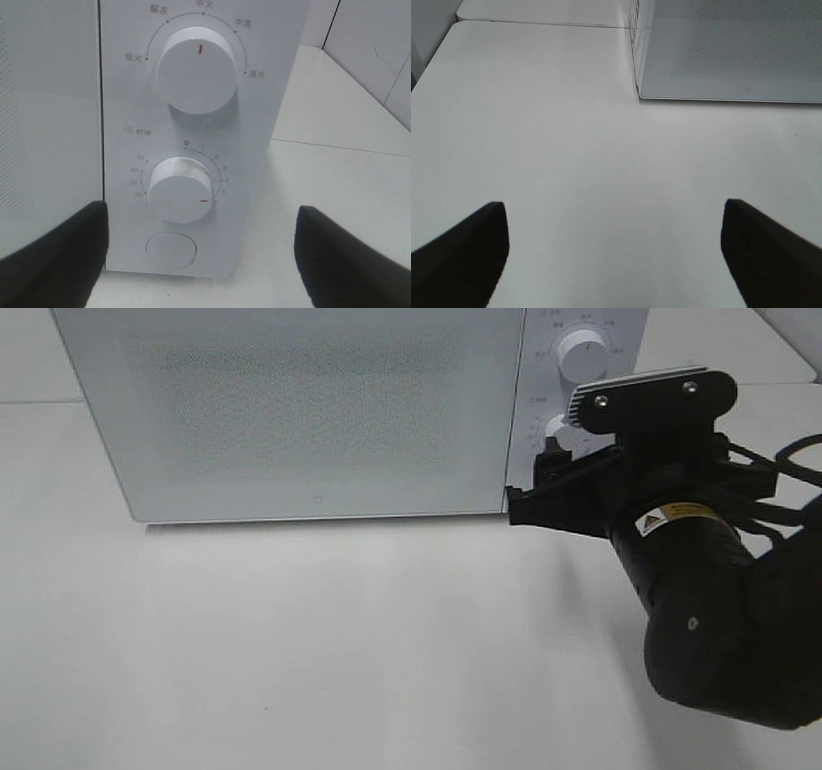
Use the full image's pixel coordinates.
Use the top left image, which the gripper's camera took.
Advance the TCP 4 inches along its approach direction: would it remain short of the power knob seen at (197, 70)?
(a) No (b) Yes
a
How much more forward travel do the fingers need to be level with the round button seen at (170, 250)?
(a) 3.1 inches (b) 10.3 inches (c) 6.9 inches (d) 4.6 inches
a
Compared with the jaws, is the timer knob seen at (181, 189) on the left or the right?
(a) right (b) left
b
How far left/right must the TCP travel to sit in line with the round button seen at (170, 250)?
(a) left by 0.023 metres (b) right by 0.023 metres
a
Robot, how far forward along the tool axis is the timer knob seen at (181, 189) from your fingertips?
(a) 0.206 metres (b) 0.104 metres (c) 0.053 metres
c
